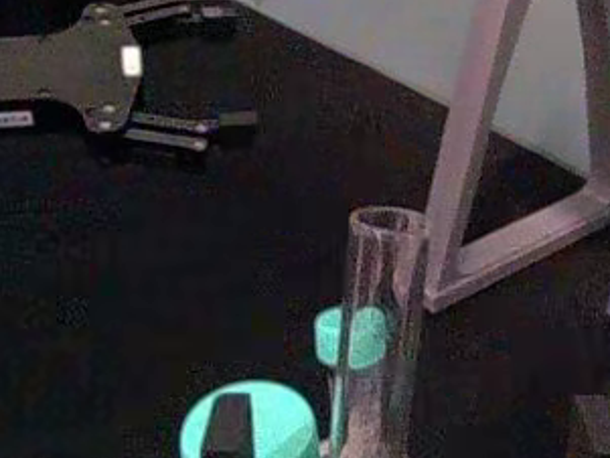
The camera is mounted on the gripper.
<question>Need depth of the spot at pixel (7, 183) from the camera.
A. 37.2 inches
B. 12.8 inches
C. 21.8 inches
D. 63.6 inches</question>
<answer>C</answer>
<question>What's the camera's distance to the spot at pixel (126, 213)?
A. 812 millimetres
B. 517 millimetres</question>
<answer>B</answer>
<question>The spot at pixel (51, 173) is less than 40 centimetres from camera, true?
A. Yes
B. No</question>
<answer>B</answer>
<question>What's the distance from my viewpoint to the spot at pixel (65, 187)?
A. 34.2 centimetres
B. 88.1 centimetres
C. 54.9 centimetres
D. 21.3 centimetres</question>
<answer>C</answer>
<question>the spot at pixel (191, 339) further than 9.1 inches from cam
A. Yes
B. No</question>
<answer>A</answer>
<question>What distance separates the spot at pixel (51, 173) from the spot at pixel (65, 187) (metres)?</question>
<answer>0.025 metres</answer>
